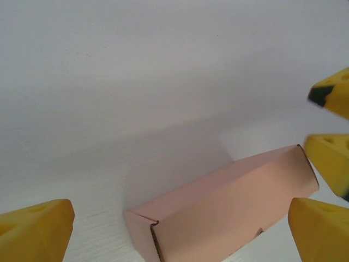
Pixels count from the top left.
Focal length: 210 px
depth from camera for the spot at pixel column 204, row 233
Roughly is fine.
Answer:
13 centimeters.
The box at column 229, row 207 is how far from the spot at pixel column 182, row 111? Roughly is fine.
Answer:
16 centimeters.
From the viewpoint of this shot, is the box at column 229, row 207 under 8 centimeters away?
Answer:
No.
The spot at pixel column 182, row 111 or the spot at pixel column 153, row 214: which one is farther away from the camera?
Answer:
The spot at pixel column 182, row 111.
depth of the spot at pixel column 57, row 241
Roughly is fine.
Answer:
8 centimeters.
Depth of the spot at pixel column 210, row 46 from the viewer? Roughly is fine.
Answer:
34 centimeters.
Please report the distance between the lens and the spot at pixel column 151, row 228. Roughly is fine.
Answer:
12 centimeters.
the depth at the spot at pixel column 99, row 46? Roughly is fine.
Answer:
26 centimeters.
